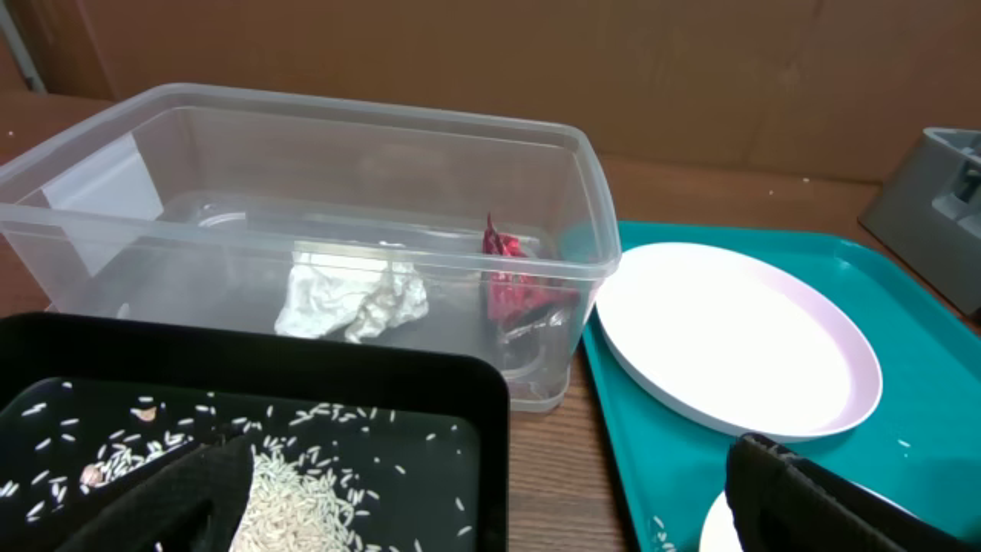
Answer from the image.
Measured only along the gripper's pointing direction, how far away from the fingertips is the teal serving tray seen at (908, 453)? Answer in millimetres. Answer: 149
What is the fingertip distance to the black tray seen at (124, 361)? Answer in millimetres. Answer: 263
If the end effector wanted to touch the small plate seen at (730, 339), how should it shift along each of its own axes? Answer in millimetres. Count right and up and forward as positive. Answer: [169, -123, 227]
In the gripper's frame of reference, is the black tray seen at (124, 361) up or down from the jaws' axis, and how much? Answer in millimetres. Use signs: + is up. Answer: -86
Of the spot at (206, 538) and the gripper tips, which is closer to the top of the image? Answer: the gripper tips
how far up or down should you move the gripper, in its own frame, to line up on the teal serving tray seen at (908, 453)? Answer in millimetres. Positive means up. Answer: -152
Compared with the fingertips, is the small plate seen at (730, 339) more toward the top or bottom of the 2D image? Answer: top
